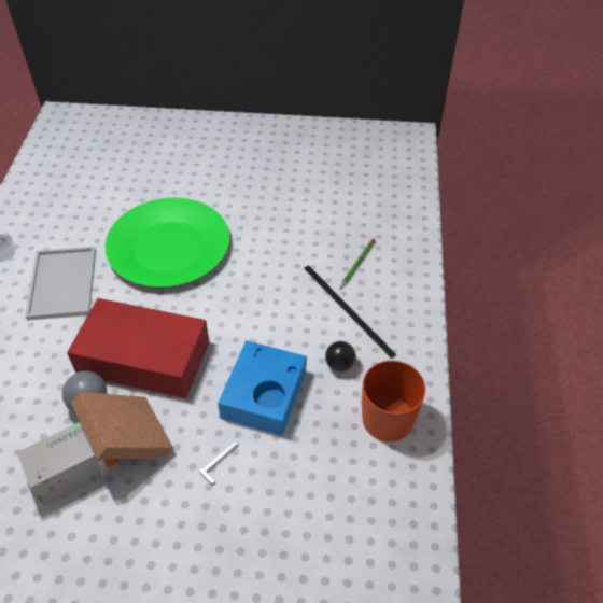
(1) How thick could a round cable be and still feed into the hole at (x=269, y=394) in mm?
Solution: 42
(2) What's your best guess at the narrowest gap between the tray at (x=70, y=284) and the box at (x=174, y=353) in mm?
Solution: 26
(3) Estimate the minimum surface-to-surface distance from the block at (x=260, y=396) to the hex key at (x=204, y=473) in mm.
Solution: 27
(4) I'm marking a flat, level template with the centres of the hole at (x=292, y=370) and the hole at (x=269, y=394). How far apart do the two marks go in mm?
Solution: 48
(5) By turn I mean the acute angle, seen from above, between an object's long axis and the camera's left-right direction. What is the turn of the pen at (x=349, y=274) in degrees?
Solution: 61
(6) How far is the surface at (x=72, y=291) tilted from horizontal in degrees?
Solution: 0
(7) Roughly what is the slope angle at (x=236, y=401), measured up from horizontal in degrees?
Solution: 1
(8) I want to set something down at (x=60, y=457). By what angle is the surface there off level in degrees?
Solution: 0
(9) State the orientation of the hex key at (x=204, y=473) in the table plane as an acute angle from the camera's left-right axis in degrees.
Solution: 46
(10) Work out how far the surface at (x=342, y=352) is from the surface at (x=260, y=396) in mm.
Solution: 125
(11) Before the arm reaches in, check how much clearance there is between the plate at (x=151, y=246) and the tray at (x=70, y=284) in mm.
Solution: 20
